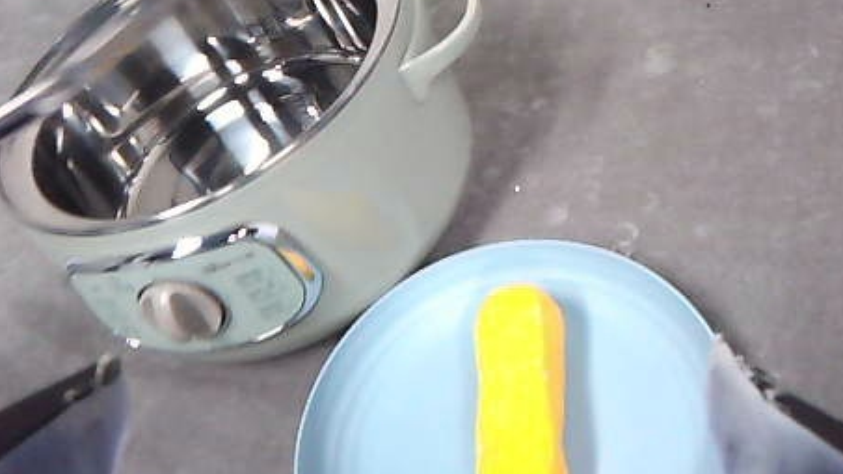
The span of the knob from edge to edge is thirty-nine millimetres.
